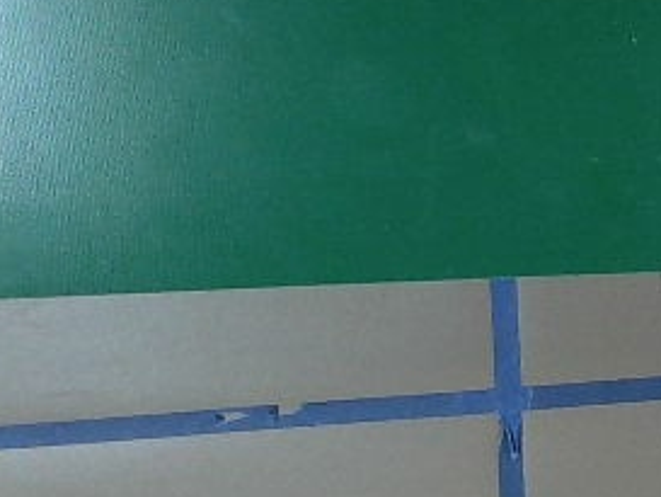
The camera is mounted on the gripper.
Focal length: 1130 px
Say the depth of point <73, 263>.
approximately 34.5 cm
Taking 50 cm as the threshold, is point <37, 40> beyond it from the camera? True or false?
false
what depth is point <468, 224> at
approximately 33.0 cm
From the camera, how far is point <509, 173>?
approximately 32.4 cm
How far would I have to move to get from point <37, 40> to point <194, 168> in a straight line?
approximately 5.5 cm
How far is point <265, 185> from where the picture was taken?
approximately 33.3 cm
